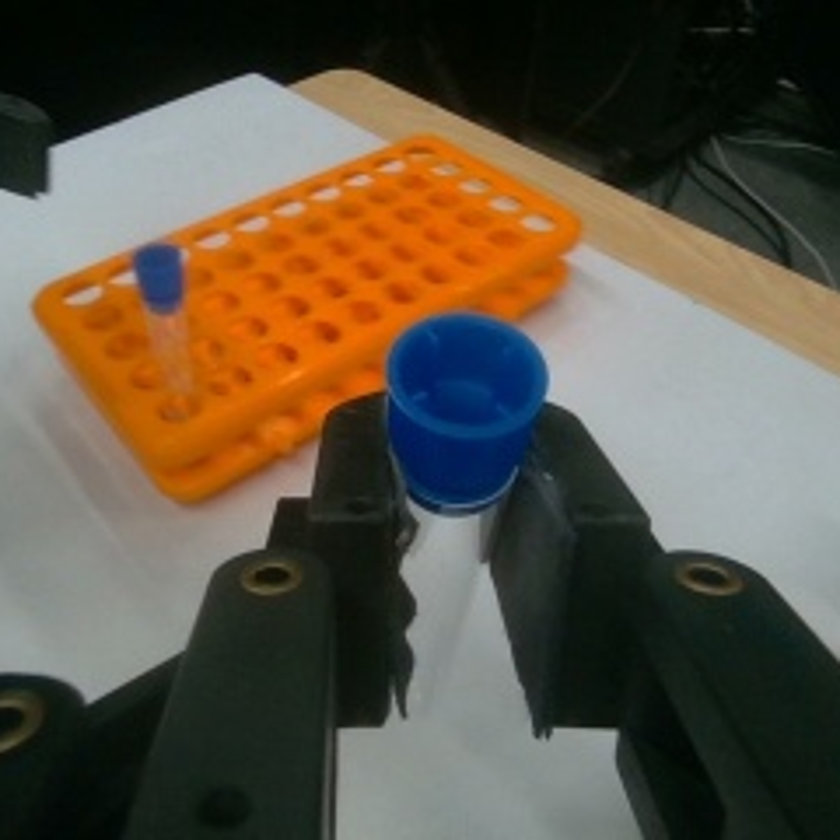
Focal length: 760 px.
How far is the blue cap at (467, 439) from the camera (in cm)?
7.6
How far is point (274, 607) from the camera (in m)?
0.062
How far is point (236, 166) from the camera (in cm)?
51.2
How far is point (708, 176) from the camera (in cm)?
171.8
